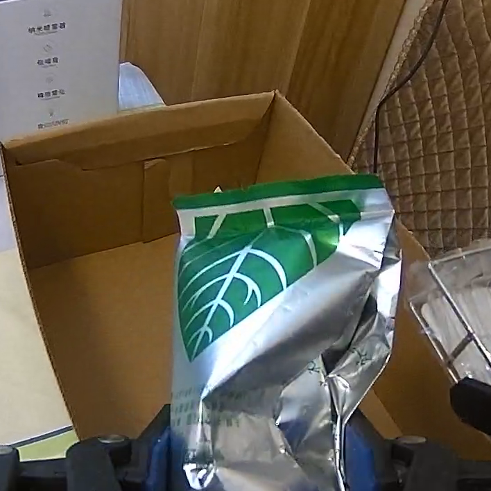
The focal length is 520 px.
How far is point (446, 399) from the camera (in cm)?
30.3
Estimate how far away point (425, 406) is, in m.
0.327
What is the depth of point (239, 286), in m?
0.140
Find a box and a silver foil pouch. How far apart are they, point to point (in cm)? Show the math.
Box: pixel (44, 19), depth ≈ 35.5 cm
Silver foil pouch: pixel (287, 279), depth ≈ 14.0 cm
Difference in the image plane ≈ 28.7 cm
Depth difference = 35.5 − 14.0 = 21.5 cm
Total distance = √(difference in the image plane² + depth difference²) = √(28.7² + 21.5²) = 35.9 cm
